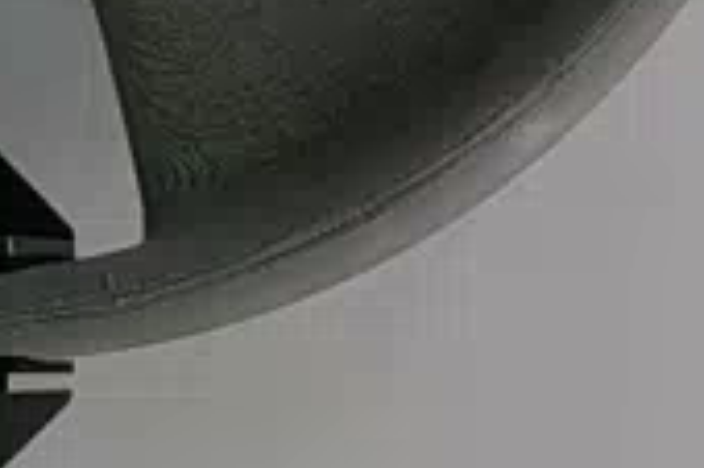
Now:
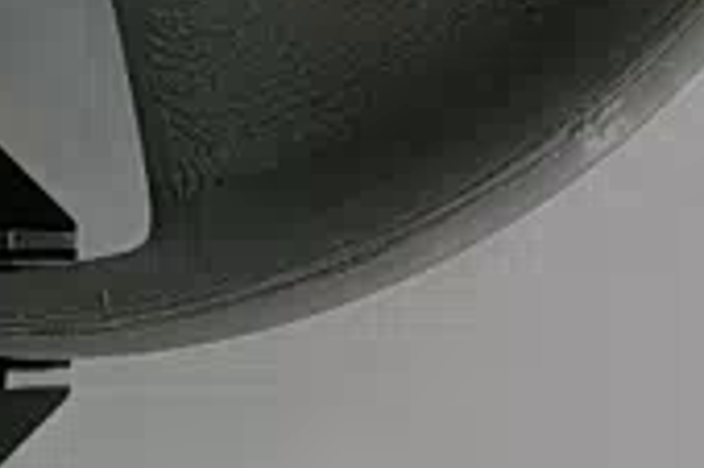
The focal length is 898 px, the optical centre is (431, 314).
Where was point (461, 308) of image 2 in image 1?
[386, 453]
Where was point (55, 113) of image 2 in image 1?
hidden
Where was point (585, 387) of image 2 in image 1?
out of view
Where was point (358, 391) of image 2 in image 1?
out of view
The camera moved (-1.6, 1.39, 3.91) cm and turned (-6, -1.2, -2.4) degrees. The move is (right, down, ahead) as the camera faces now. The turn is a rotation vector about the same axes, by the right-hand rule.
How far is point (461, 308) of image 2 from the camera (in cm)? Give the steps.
In image 1: (386, 453)
Lens distortion: small
Without the rotation = (386, 453) rotated by (6, 1.2, 2.4) degrees = (401, 356)
Parallax in x = 401 - 461 = -60 px
Pixels from centre = 401 - 431 = -30 px
Depth = (focal length * move right - pixels from centre * move ahead) / parallax = (898 * (-1.6) - (-30) * 3.91) / (-60) = (-1436.8 - (-117.3)) / (-60) = -1319.5 / (-60) = 22.0 cm
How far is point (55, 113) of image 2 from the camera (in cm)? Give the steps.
In image 1: hidden, so can't triangulate
Estimated depth ~ 21.7 cm
